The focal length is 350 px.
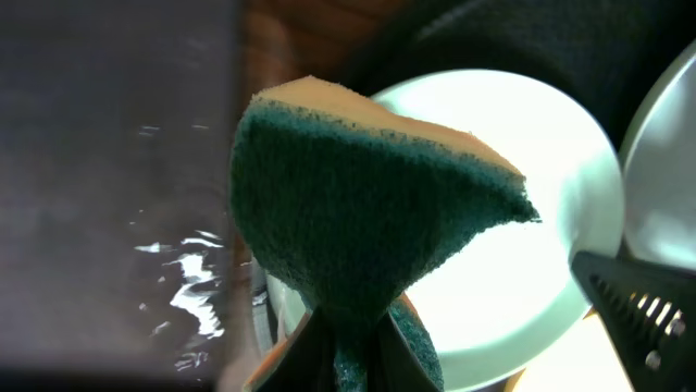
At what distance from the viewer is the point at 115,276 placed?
18.9 centimetres

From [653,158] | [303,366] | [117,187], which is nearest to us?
[303,366]

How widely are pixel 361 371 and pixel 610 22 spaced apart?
0.646ft

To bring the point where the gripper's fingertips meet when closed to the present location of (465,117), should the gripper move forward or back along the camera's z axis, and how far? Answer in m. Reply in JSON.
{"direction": "forward", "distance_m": 0.072}

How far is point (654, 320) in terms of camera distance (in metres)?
0.165

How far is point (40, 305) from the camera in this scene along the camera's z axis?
19.0 centimetres

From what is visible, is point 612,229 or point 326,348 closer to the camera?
point 326,348

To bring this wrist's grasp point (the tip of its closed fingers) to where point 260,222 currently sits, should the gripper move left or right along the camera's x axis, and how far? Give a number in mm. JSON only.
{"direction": "left", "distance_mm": 18}

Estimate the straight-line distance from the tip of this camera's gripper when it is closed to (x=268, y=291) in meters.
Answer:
0.104

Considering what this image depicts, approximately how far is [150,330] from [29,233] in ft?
0.259

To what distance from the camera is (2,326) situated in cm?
19.2

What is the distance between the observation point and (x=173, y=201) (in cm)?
17.8

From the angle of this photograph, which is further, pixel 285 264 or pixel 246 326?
pixel 246 326

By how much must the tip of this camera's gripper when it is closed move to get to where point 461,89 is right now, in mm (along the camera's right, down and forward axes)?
(50, -81, 61)

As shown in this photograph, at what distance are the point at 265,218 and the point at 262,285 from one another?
125 mm

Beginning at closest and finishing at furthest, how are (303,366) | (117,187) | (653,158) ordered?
(303,366) → (117,187) → (653,158)

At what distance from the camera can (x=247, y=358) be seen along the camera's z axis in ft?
0.709

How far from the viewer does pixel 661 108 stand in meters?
0.180

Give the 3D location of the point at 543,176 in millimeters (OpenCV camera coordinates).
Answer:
(103, -11, 189)

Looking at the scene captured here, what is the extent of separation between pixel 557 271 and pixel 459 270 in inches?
2.39

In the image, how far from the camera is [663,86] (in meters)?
0.168

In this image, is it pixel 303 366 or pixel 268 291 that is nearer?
pixel 303 366

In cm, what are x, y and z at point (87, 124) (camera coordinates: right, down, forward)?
(-12.2, -3.3, 16.2)

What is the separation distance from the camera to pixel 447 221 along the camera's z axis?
0.072m

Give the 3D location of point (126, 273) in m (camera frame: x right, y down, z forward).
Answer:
(-0.121, 0.041, 0.189)

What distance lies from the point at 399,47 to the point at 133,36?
11.8 cm

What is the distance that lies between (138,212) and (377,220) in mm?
155
